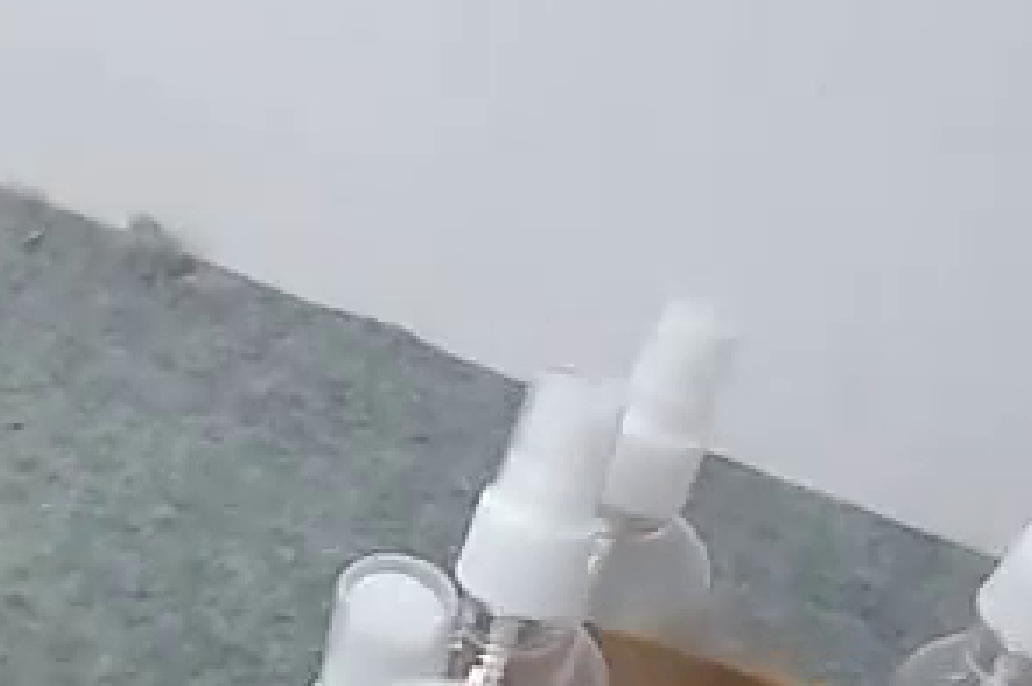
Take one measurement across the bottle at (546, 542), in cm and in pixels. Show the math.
Physical span ≈ 2.2 cm
Edge pixels: (464, 539), (593, 545)
Span in the image = √((593 - 464)² + (545 - 539)²) = 129 px
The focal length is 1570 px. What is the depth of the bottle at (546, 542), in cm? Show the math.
Depth = focal length × physical span / span in the image = 1570 × 2.2 / 129 = 26.8 cm
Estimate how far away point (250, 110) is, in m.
0.549
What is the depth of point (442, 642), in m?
0.225
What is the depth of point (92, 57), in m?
0.576
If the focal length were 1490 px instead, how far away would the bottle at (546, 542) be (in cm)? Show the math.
Depth = focal length × physical span / span in the image = 1490 × 2.2 / 129 = 25.4 cm
